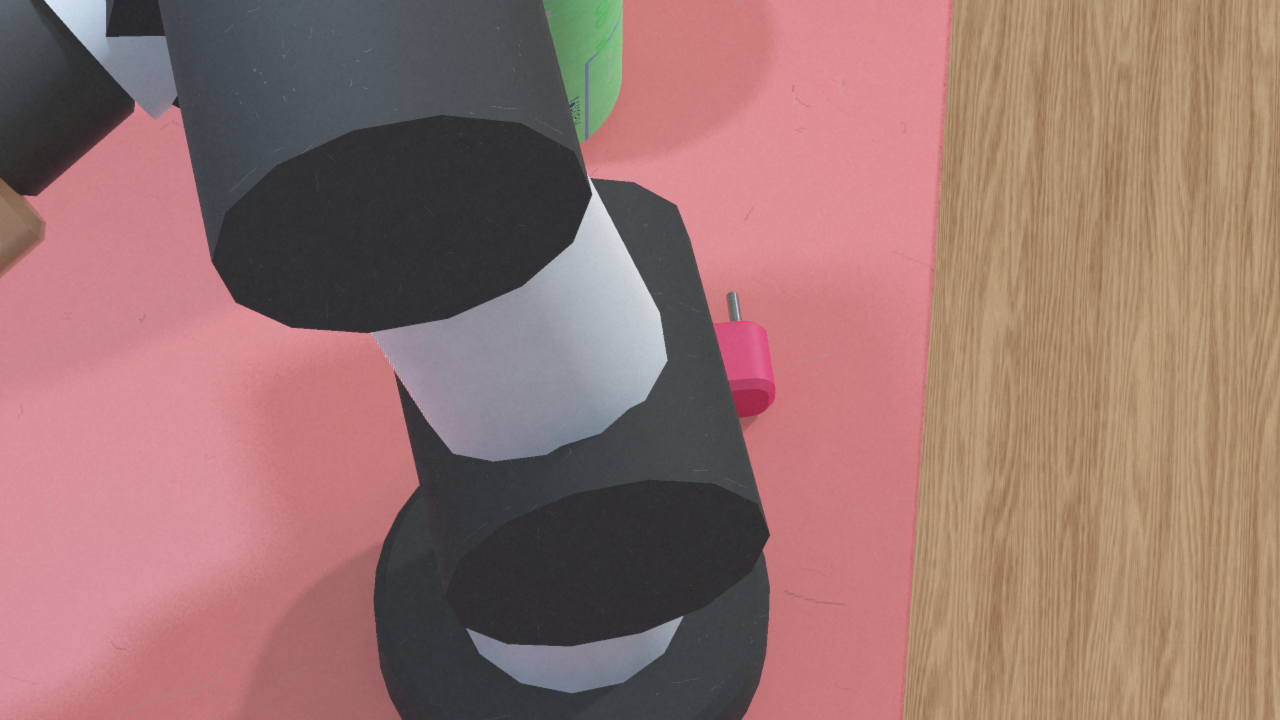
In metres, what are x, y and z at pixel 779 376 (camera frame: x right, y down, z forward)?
(0.049, 0.006, 1.550)

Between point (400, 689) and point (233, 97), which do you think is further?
point (400, 689)

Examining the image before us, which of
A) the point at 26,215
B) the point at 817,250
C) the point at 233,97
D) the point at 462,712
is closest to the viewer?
the point at 233,97

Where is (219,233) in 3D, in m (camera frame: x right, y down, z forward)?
(-0.109, -0.033, 1.134)

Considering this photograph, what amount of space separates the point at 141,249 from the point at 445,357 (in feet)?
1.15

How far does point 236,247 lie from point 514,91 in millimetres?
84

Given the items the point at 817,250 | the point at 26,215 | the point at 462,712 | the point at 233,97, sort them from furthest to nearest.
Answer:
the point at 817,250 → the point at 462,712 → the point at 26,215 → the point at 233,97

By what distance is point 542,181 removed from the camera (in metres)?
1.15

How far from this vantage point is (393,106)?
1111 millimetres

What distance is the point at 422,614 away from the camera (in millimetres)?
1461

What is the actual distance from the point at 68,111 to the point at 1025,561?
1.35 metres

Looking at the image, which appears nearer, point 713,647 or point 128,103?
point 128,103

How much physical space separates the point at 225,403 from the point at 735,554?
0.863 feet

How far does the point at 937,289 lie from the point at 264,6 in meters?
1.51

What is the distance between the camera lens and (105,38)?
1237mm

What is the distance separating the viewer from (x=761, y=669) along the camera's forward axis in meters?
1.48

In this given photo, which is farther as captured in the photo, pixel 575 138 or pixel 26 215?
pixel 26 215

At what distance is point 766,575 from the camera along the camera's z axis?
58.03 inches

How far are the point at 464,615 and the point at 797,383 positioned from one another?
241 mm

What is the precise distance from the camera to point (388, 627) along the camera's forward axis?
4.787 feet

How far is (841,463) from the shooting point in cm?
153.3

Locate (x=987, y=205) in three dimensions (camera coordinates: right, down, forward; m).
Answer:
(0.210, -0.093, 2.648)

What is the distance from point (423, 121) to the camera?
1.11m
